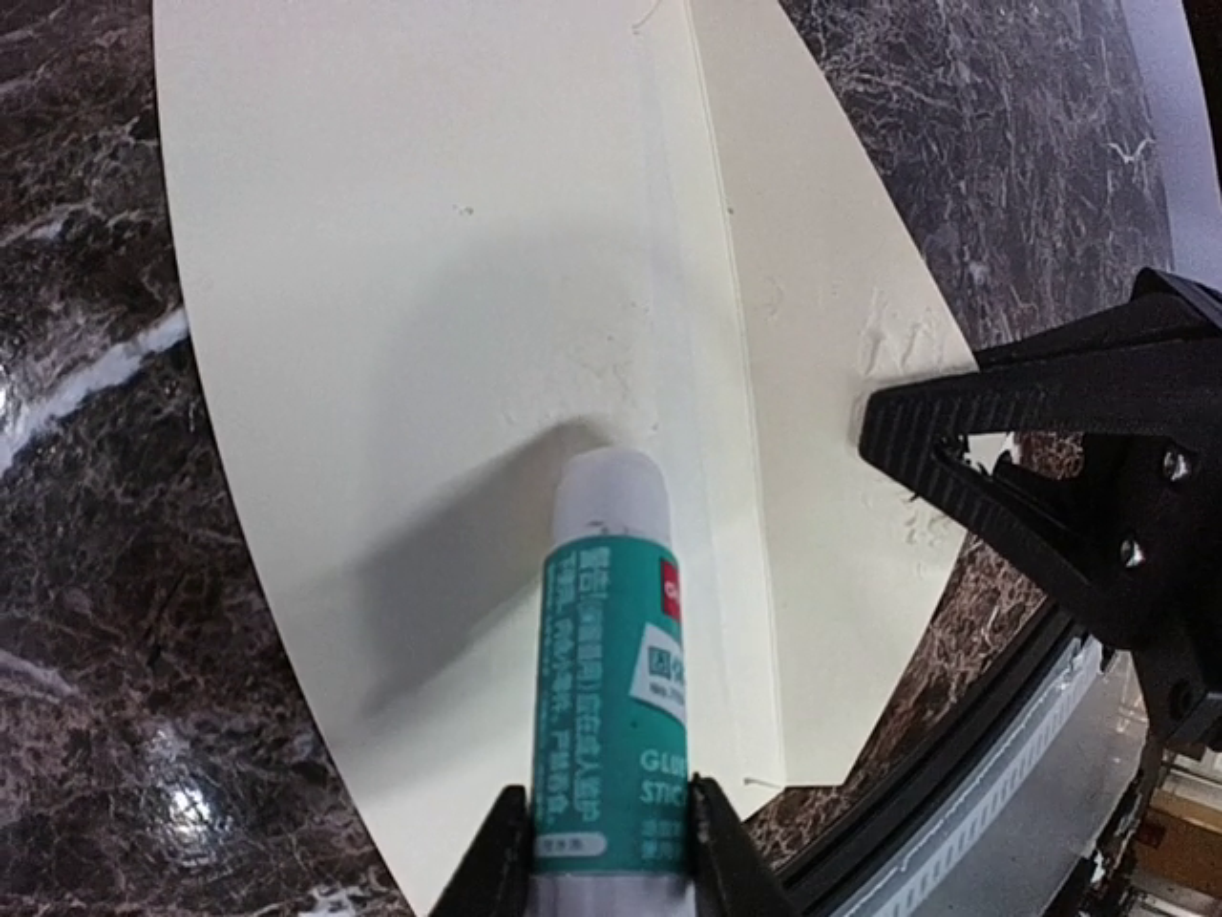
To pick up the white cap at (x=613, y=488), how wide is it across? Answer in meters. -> 0.019 meters
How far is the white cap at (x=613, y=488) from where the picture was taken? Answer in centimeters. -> 10.6 centimeters
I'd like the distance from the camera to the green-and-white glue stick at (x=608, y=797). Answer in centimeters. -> 7.6 centimeters
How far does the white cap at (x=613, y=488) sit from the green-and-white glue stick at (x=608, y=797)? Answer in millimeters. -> 49 millimeters
